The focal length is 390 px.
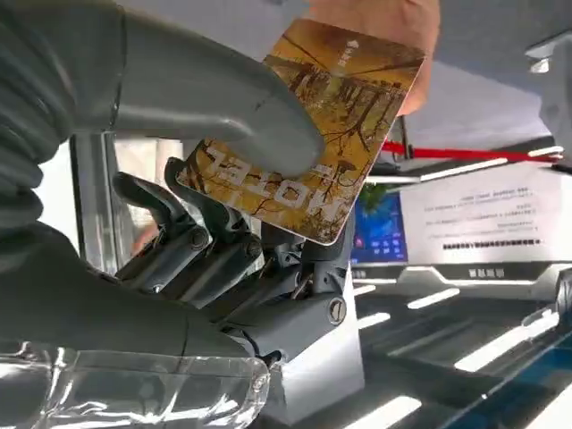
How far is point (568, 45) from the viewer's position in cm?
271.8

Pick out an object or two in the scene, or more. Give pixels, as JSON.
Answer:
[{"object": "hotel key card", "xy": [315, 125]}]

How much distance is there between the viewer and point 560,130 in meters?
2.725

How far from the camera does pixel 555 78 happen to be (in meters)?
2.724

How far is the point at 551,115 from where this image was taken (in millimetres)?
2767
